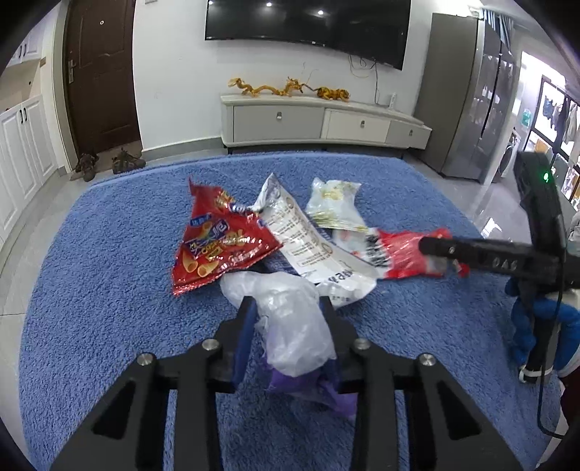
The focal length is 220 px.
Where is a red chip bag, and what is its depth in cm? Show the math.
Position in the image: (218, 246)
Edge pixels: (182, 237), (270, 254)
Span in pixels = sqrt((270 - 182)^2 + (254 - 237)^2) = 90 px
Real span ≈ 6.4 cm
Distance = focal length * real span / span in pixels = 220 * 6.4 / 90 = 15.6 cm
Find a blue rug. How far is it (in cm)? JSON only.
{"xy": [109, 290], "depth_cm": 13.9}
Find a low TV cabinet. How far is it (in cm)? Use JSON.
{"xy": [319, 123], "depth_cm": 130.0}
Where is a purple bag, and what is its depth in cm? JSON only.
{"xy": [308, 388], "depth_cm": 9.4}
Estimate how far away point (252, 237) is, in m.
0.16
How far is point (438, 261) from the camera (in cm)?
18.3
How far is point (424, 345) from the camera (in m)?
0.14
